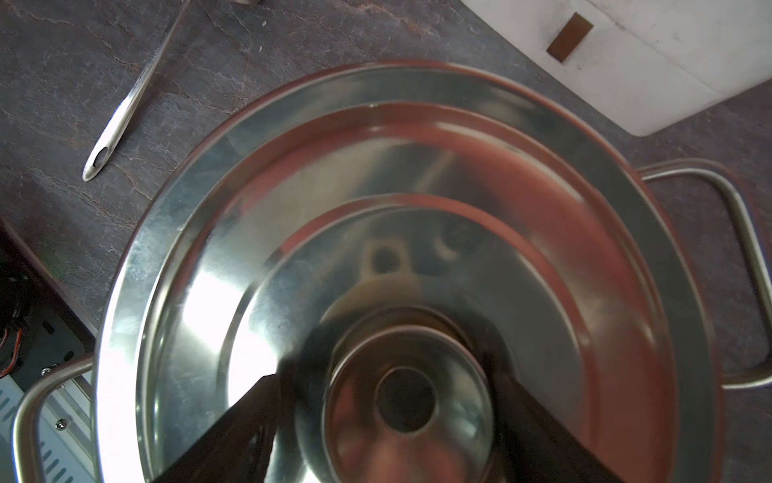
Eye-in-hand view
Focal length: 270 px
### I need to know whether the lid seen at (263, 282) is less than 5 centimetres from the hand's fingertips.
No.

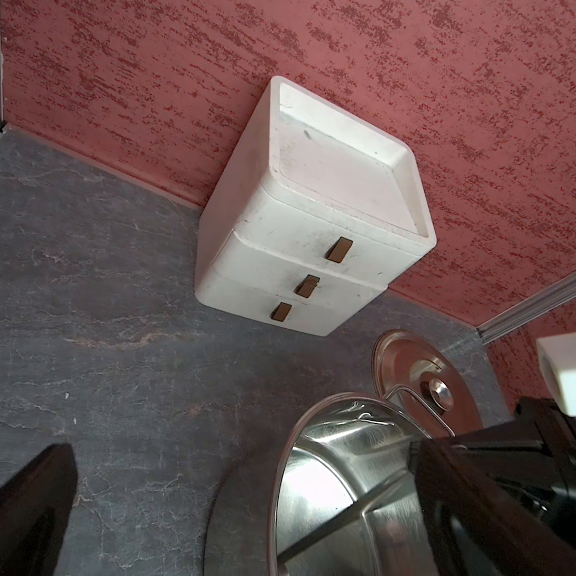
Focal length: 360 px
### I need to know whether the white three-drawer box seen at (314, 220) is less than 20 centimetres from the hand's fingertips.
No.

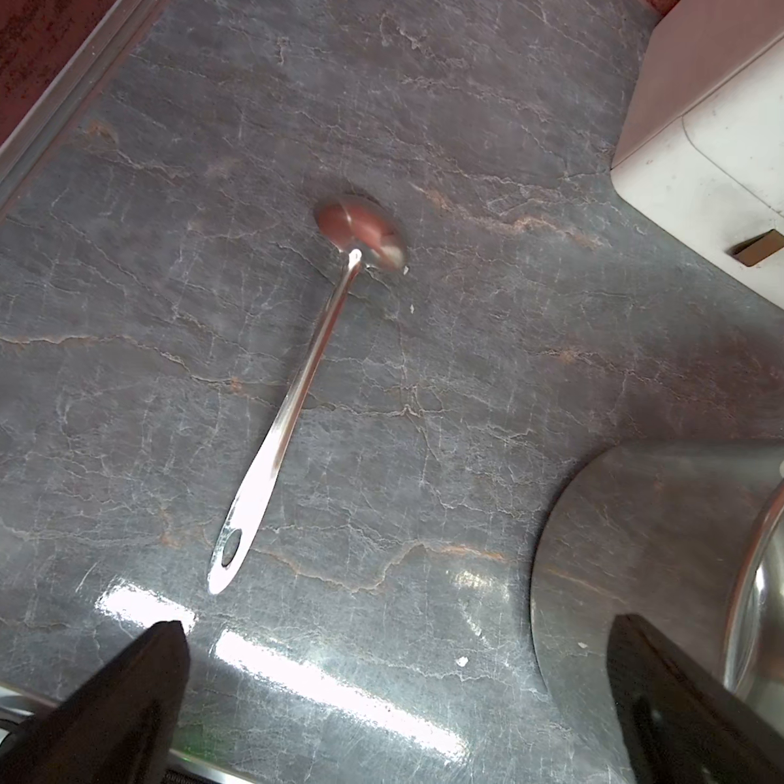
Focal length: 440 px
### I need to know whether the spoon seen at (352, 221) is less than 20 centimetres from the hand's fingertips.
No.

